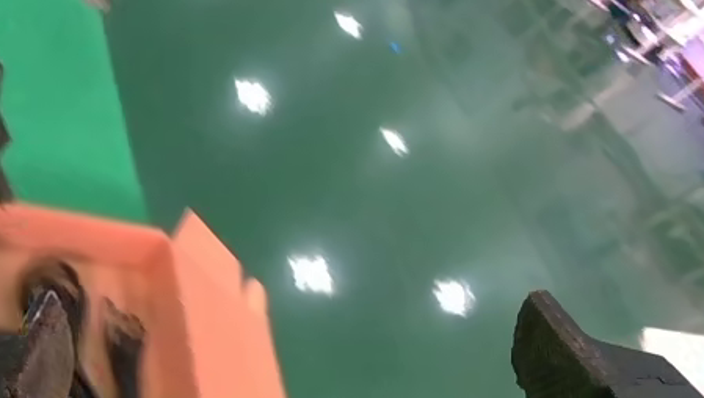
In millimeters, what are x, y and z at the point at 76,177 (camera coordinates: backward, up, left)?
(-638, 22, 268)

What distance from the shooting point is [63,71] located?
72.0 cm

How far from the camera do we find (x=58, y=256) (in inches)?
22.15

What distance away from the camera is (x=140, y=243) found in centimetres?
59.9

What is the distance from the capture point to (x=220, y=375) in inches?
23.58

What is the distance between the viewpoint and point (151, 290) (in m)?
0.602

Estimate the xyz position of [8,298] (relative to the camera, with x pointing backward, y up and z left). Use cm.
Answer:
(-50.7, -7.8, 27.3)

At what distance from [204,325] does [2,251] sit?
0.186 metres

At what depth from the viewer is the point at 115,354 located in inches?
21.12

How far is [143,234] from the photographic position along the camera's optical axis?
59.4cm

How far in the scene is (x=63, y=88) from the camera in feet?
2.310

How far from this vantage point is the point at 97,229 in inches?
22.52

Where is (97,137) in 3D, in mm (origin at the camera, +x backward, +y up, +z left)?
(-694, 66, 266)
